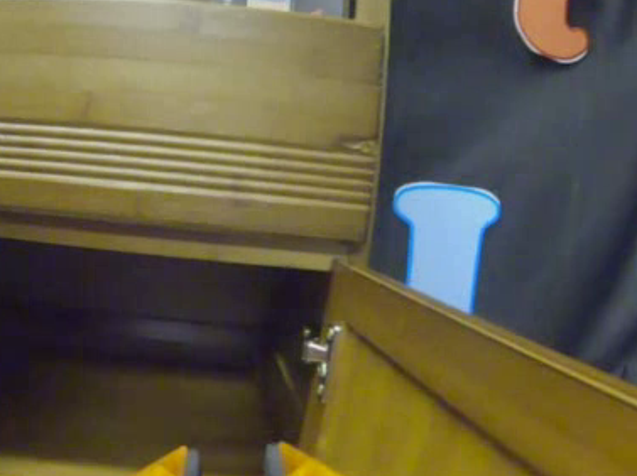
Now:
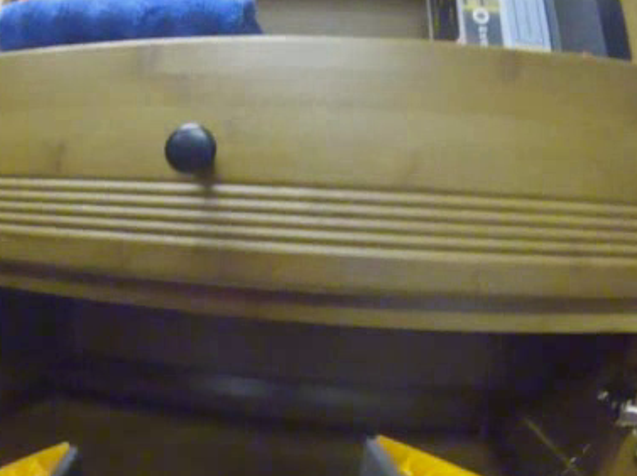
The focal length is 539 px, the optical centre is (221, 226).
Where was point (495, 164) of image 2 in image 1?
[164, 104]
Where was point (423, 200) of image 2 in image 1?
[94, 134]
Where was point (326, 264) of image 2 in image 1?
[10, 187]
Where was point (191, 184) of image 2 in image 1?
out of view
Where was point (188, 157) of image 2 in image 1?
out of view
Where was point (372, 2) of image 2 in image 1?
out of view
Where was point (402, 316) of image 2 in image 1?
[75, 235]
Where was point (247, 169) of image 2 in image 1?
out of view
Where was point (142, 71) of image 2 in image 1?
out of view
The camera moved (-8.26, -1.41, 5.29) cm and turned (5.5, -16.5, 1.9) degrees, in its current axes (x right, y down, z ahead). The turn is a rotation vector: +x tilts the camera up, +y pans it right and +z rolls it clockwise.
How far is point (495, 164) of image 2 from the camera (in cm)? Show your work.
In image 1: (164, 104)
Lens distortion: too large to triangulate
Estimated depth ≈ 23.7 cm
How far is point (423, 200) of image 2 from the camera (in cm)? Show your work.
In image 1: (94, 134)
Lens distortion: too large to triangulate
Estimated depth ≈ 24.4 cm
